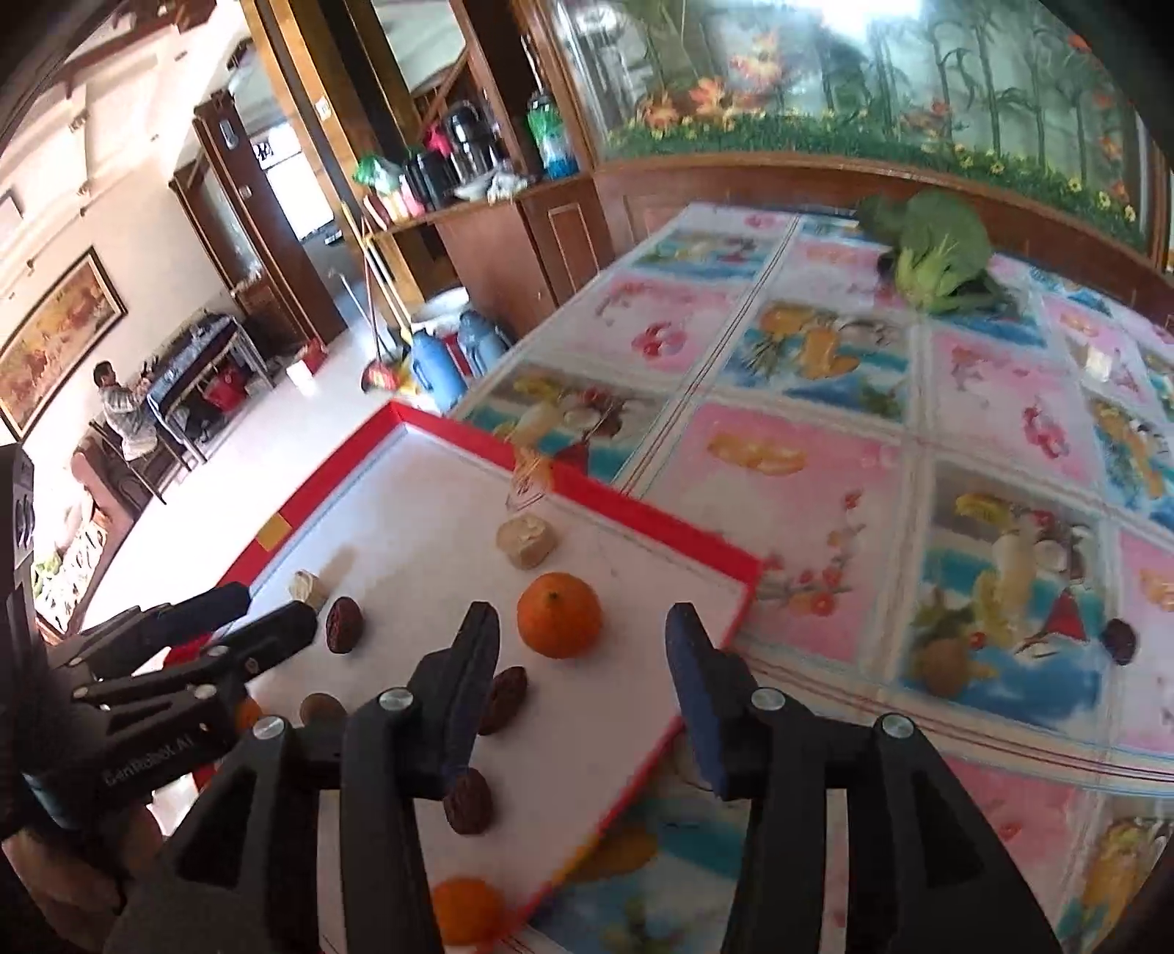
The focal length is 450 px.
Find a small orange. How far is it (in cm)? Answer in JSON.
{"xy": [560, 617], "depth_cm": 16.1}
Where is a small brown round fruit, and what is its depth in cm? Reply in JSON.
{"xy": [344, 621], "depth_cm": 19.5}
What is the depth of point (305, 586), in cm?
21.5
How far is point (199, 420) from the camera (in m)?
2.676
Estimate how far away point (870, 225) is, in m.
0.269
